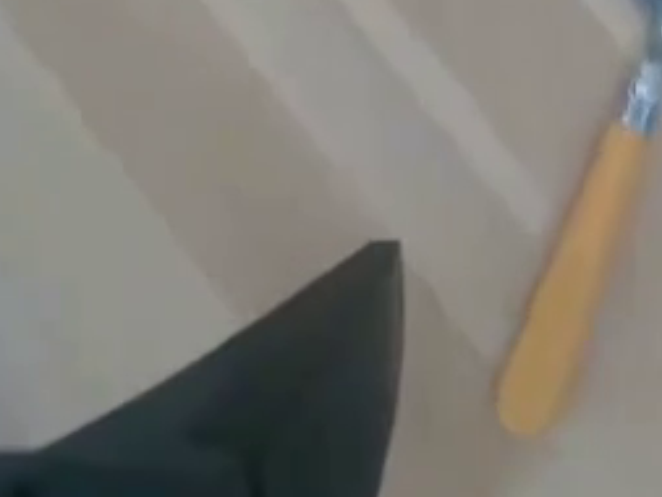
how far away is the orange-handled spoon at 629,145 from the camera in this shot
Give it in cm.
Answer:
Roughly 24.6 cm
how far away is the spot at pixel 506,304 from the camera in this shot
Give it in cm.
Answer:
Roughly 25.3 cm
how far away is the spot at pixel 132,166 from the camera in this shot
Give it in cm.
Answer:
Roughly 26.7 cm
how far away is the spot at pixel 299,187 from the camera in this shot
Give it in cm.
Answer:
Roughly 26.1 cm
